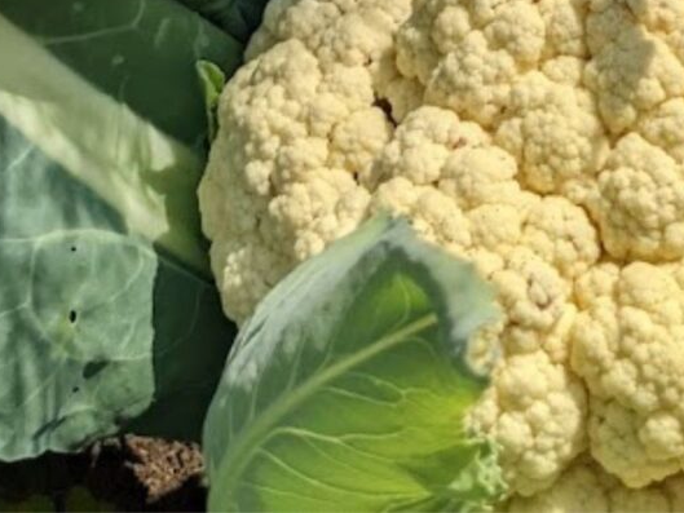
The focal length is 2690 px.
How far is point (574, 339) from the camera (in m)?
0.598
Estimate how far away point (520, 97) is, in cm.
61.1
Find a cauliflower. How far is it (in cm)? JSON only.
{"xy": [653, 132], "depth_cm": 60.4}
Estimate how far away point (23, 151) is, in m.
0.627
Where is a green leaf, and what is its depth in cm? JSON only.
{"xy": [357, 387], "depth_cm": 53.6}
